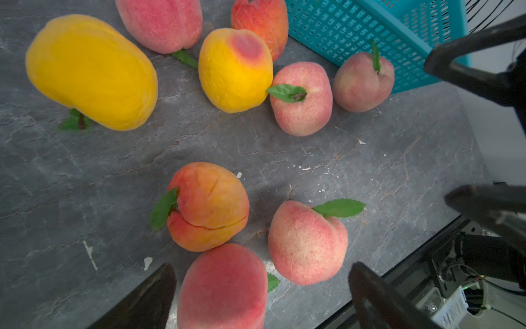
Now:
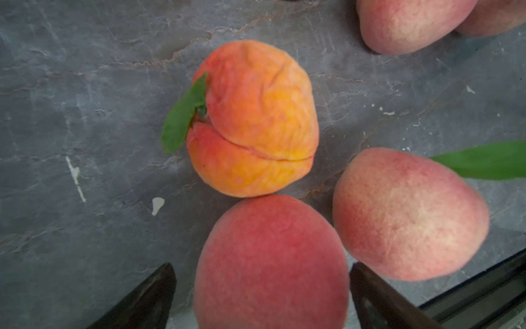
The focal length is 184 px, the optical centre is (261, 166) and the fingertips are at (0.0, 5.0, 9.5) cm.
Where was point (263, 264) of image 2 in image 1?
[212, 288]
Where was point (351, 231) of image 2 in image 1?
[275, 259]
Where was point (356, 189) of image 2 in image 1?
[274, 232]
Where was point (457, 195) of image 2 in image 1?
[318, 231]
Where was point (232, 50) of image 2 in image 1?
[189, 173]
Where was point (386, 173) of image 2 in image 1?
[286, 222]
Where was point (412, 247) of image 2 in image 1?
[301, 264]
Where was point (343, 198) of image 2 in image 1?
[270, 237]
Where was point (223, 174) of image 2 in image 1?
[189, 242]
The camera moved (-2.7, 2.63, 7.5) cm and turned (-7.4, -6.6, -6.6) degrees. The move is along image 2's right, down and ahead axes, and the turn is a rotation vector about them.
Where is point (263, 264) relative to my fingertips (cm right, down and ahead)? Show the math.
In image 1: (212, 288)
Lens distortion: small
Without the rotation = (212, 288) rotated by (7.4, 6.6, 6.6) degrees = (226, 249)
Parallax in x = 226 - 263 = -37 px
Pixels from centre = 226 - 261 = -35 px
Depth = (focal length × move right - pixels from centre × move ahead) / parallax = (184 × (-2.7) - (-35) × 7.5) / (-37) = (-496.8 - (-262.5)) / (-37) = -234.3 / (-37) = 6.3 cm
Right of the camera ≈ 0.1 cm
Down from the camera ≈ 3.2 cm
From the fingertips = (right, down, depth) - fingertips = (0.1, 3.2, 6.3) - (0.0, 5.0, 9.5) = (0.1, -1.8, -3.2) cm
If I closed now, would that point be between the fingertips? no
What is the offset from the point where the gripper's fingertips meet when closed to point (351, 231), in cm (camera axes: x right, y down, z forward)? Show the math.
In image 1: (275, 259)
Lens distortion: small
Without the rotation = (275, 259) rotated by (7.4, 6.6, 6.6) degrees = (286, 234)
Parallax in x = 286 - 351 = -65 px
Pixels from centre = 286 - 261 = 25 px
Depth = (focal length × move right - pixels from centre × move ahead) / parallax = (184 × (-2.7) - 25 × 7.5) / (-65) = (-496.8 - 187.5) / (-65) = -684.3 / (-65) = 10.5 cm
Right of the camera ≈ 5.2 cm
Down from the camera ≈ 3.5 cm
From the fingertips = (right, down, depth) - fingertips = (5.2, 3.5, 10.5) - (0.0, 5.0, 9.5) = (5.2, -1.5, 1.0) cm
If I closed now, would that point be between the fingertips? no
